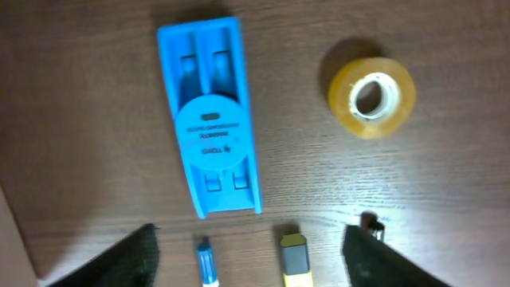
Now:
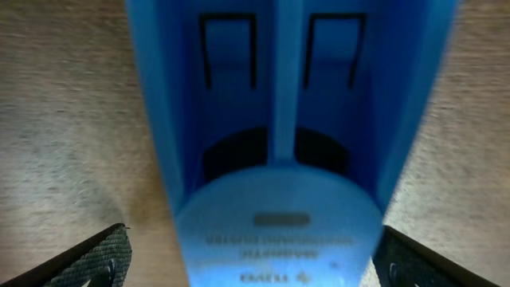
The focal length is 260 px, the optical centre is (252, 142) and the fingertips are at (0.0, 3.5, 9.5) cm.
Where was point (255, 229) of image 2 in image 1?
[202, 122]
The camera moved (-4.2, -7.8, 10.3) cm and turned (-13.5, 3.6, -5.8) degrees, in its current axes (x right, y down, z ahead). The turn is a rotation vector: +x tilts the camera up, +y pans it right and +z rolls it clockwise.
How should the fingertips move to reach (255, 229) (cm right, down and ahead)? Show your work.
In image 1: (202, 122)
Lens distortion: small
Without the rotation = (202, 122) rotated by (13.5, -3.6, 5.8) degrees = (187, 51)
Disparity in y = 51 - 229 = -178 px
Pixels from centre = 51 - 142 = -91 px
Depth = (focal length * move down - pixels from centre * move ahead) / disparity = (260 * (-7.8) - (-91) * 10.3) / (-178) = (-2028 - (-937.3)) / (-178) = -1090.7 / (-178) = 6.1 cm
Right of the camera = (x - centre x) * depth / focal length = (255 - 252) * 6.1 / 260 = 0.1 cm
Down from the camera = (y - centre y) * depth / focal length = (229 - 142) * 6.1 / 260 = 2.0 cm
From the fingertips = (right, down, depth) - fingertips = (0.1, 2.0, 6.1) - (0.0, 3.5, 9.5) = (0.1, -1.5, -3.4) cm
Between the fingers? no
